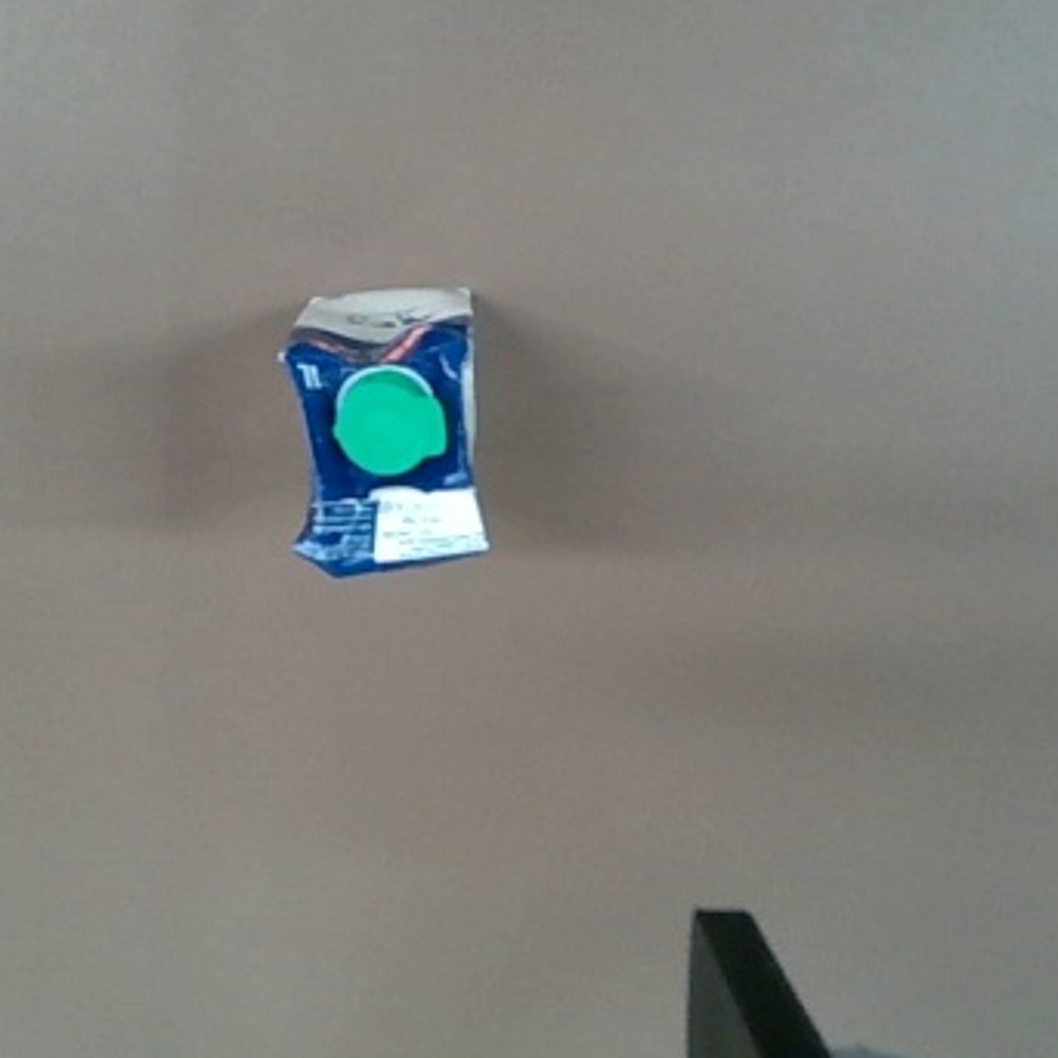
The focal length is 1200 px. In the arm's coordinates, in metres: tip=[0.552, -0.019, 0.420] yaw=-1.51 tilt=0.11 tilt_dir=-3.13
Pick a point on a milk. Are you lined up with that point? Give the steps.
Milk: at (385, 437)
Where the gripper would land: (390, 530)
Gap right in the picture ≈ -0.001 m
Gap up in the picture ≈ 0.029 m
Picture right, in the arm's axes = (cos(yaw), sin(yaw)) = (cos(-1.51), sin(-1.51)) = (0.061, -0.998)
Picture up, in the arm's axes = (-sin(yaw), cos(yaw)) = (0.998, 0.061)
Move = gap right * picture right + gap up * picture up = -0.001 * (0.061, -0.998) + 0.029 * (0.998, 0.061) = (0.029, 0.003) m
Goal = tip + move = (0.552, -0.019) + (0.029, 0.003) = (0.581, -0.016) m
Distance to move = sqrt(0.029^2 + 0.003^2) = 0.029 m
Lined up (within 0.02 m)? 0.029 >= 0.02, so no
